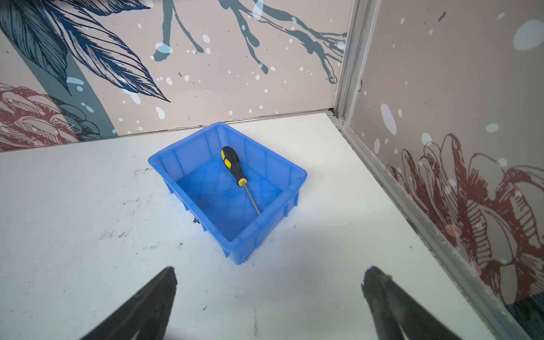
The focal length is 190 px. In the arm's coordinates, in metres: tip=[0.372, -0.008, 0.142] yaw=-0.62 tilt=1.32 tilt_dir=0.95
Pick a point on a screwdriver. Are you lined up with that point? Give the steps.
Screwdriver: at (229, 156)
Going straight down, the gripper lands at: (270, 335)
Offset right in the picture ≈ -0.068 m
Offset up in the picture ≈ 0.221 m
Picture right, in the arm's axes = (cos(yaw), sin(yaw)) = (cos(-0.62), sin(-0.62)) = (0.814, -0.581)
Picture up, in the arm's axes = (-sin(yaw), cos(yaw)) = (0.581, 0.814)
Move = offset right * picture right + offset up * picture up = -0.068 * (0.814, -0.581) + 0.221 * (0.581, 0.814) = (0.073, 0.219) m
Goal = tip + move = (0.372, -0.008) + (0.073, 0.219) = (0.445, 0.211) m
Distance to move = sqrt(0.073^2 + 0.219^2) = 0.231 m
Lined up (within 0.02 m)? 0.231 >= 0.02, so no
